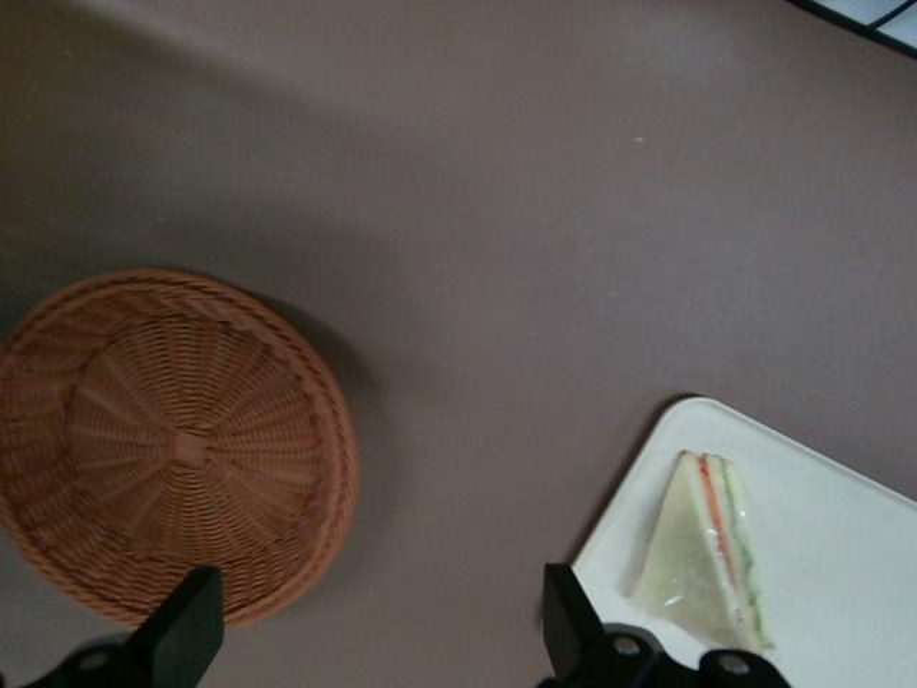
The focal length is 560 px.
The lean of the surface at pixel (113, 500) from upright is 88°.
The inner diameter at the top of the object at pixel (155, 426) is 269 mm.
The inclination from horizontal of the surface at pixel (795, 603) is 1°.
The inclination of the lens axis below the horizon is 81°.
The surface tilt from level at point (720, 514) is 1°.
